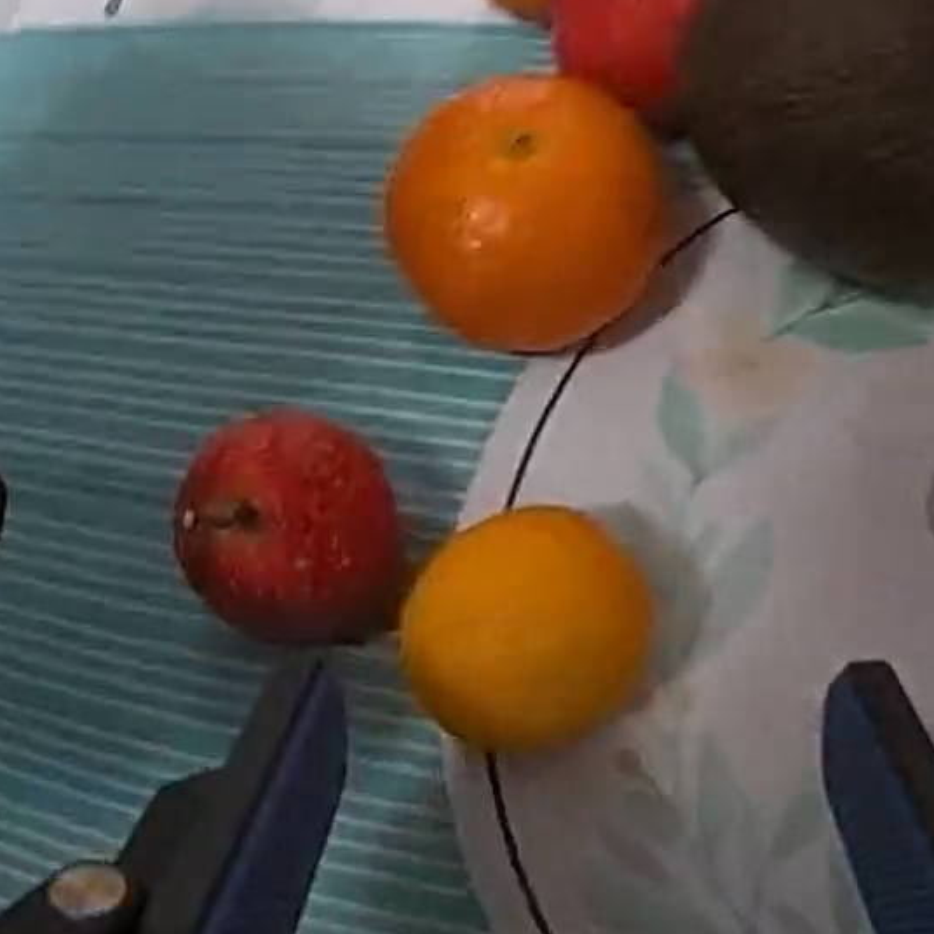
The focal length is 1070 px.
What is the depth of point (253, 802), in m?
0.088
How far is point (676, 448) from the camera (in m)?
0.173
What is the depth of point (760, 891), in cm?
14.2
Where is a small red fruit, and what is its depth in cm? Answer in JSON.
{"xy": [621, 33], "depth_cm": 17.7}
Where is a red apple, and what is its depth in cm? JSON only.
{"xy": [286, 523], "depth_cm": 14.3}
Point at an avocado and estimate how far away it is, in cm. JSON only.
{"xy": [908, 133], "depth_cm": 14.4}
